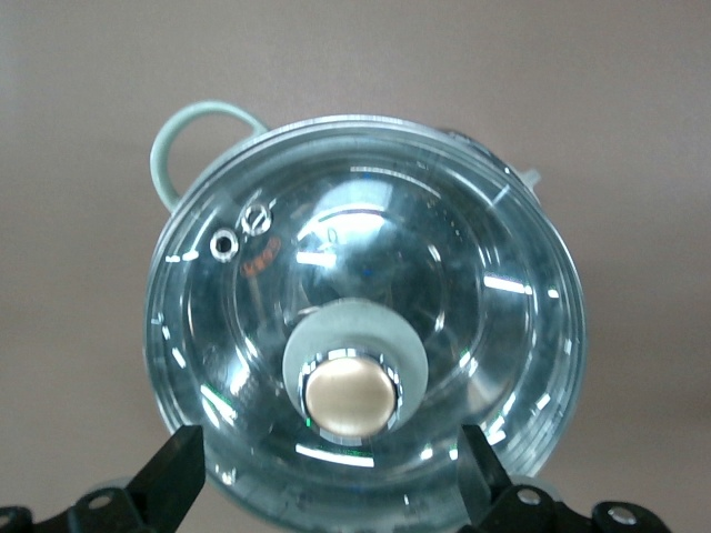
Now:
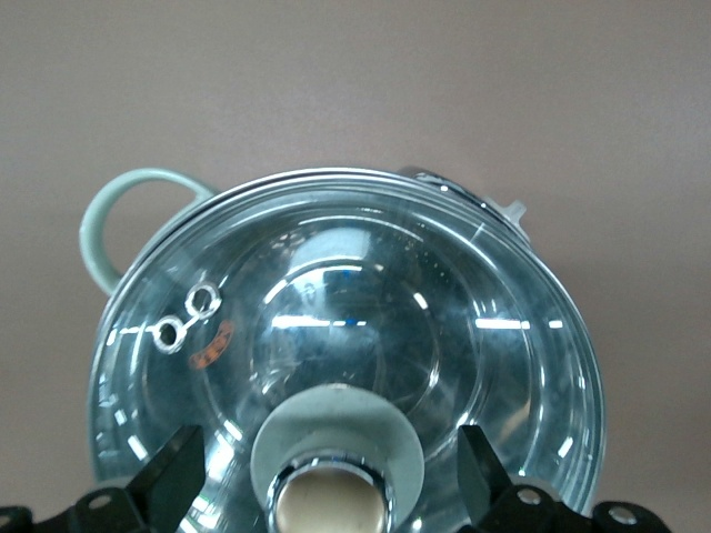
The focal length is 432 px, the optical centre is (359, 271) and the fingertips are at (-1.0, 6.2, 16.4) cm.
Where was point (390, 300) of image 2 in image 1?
[408, 249]
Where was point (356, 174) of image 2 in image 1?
[395, 126]
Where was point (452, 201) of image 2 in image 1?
[478, 158]
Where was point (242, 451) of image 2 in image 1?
[258, 368]
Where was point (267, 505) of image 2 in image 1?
[297, 394]
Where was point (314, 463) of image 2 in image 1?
[341, 355]
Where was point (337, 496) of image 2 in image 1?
[357, 385]
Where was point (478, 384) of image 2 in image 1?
[478, 336]
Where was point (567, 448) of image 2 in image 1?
[544, 402]
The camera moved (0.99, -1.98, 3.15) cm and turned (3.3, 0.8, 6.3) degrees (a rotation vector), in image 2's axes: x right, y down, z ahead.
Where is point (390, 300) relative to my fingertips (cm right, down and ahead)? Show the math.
Match in image 1: (408, 249)
Lens distortion: small
With the camera's turn undone = (408, 249) rotated by (-3.3, -0.8, -6.3) degrees = (401, 269)
Parallax in y = 269 - 300 = -31 px
Pixels from centre = 269 - 271 = -2 px
Depth = (focal length · move down - pixels from centre · move ahead) / parallax = (432 · (-1.98) - (-2) · 3.15) / (-31) = (-855.36 - (-6.3)) / (-31) = -849.06 / (-31) = 27.4 cm
Right of the camera = (x - centre x) · depth / focal length = (390 - 359) · 27.4 / 432 = 2.0 cm
Down from the camera = (y - centre y) · depth / focal length = (300 - 271) · 27.4 / 432 = 1.8 cm
Offset = (right, down, depth) - fingertips = (2.0, 1.8, 27.4) - (-1.0, 6.2, 16.4) = (3.0, -4.4, 11.0) cm
Is that point where the fingertips would close? no
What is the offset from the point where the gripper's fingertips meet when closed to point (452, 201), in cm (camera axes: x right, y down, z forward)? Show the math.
Match in image 1: (478, 158)
Lens distortion: small
With the camera's turn undone = (478, 158) rotated by (-3.3, -0.8, -6.3) degrees = (458, 173)
Parallax in y = 173 - 201 = -28 px
Pixels from centre = 173 - 271 = -98 px
Depth = (focal length · move down - pixels from centre · move ahead) / parallax = (432 · (-1.98) - (-98) · 3.15) / (-28) = (-855.36 - (-308.7)) / (-28) = -546.66 / (-28) = 19.5 cm
Right of the camera = (x - centre x) · depth / focal length = (452 - 359) · 19.5 / 432 = 4.2 cm
Down from the camera = (y - centre y) · depth / focal length = (201 - 271) · 19.5 / 432 = -3.2 cm
Offset = (right, down, depth) - fingertips = (4.2, -3.2, 19.5) - (-1.0, 6.2, 16.4) = (5.2, -9.4, 3.1) cm
Is that point where the fingertips would close? no
